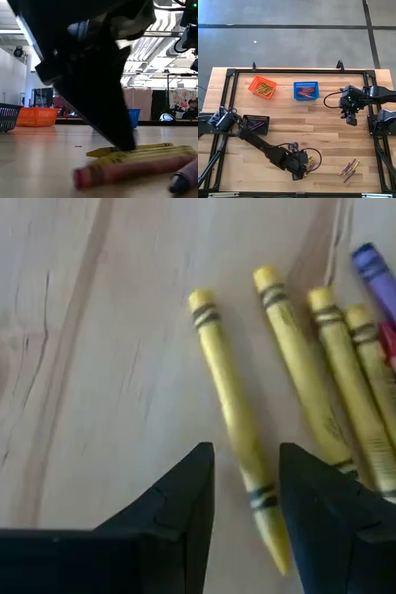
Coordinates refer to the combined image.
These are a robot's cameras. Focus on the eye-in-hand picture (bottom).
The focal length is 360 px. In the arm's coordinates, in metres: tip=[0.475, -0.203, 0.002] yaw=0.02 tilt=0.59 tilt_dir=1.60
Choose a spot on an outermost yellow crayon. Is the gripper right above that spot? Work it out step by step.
Outermost yellow crayon: at (237, 423)
Going straight down, the gripper lands at: (250, 460)
Offset right in the image ≈ -0.004 m
Offset up in the image ≈ 0.011 m
Image right, in the arm's axes = (cos(yaw), sin(yaw)) = (cos(0.02), sin(0.02)) = (1.000, 0.020)
Image up, in the arm's axes = (-sin(yaw), cos(yaw)) = (-0.020, 1.000)
Move = offset right * image right + offset up * image up = -0.004 * (1.000, 0.020) + 0.011 * (-0.020, 1.000) = (-0.004, 0.011) m
New position = tip + move = (0.475, -0.203) + (-0.004, 0.011) = (0.471, -0.192) m
Distance to move = sqrt((-0.004)^2 + 0.011^2) = 0.012 m
Lined up (within 0.02 m)? 0.012 < 0.02, so yes
